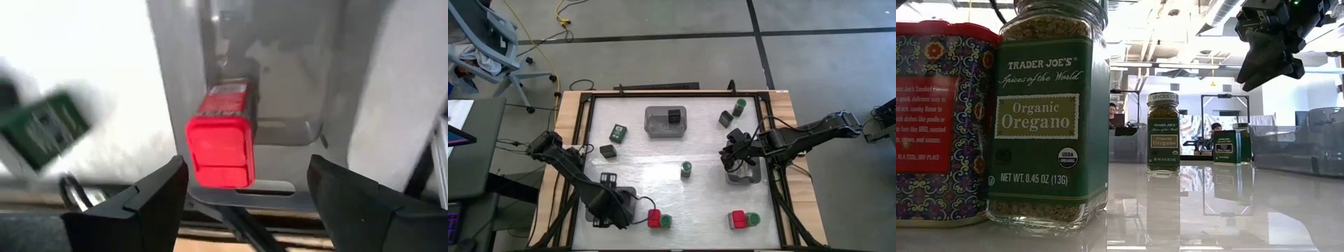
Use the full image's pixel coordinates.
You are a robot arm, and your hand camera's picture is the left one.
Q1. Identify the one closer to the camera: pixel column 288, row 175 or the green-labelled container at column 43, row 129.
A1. The green-labelled container at column 43, row 129

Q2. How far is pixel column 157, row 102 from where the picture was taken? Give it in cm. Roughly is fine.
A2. ~26 cm

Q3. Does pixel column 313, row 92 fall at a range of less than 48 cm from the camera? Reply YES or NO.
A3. YES

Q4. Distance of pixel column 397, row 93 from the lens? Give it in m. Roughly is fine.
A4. ~0.22 m

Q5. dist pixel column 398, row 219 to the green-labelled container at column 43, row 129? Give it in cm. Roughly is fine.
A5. ~30 cm

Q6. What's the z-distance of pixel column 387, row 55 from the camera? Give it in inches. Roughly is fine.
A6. ~8 in

